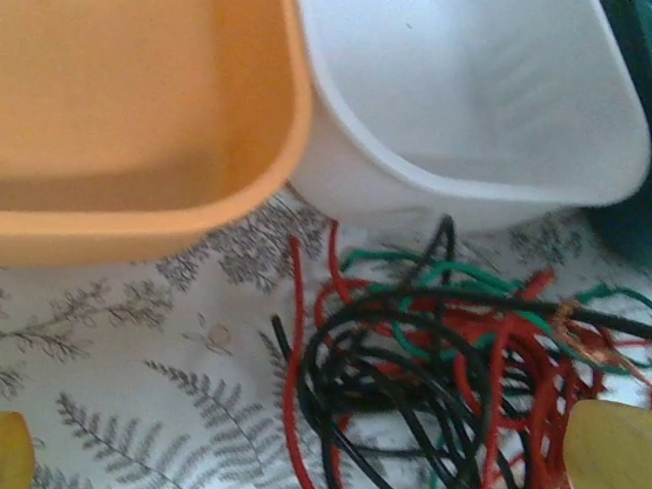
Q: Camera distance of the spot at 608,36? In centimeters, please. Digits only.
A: 25.3
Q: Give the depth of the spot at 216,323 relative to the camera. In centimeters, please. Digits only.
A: 19.6
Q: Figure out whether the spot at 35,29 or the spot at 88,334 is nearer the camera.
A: spot at 88,334
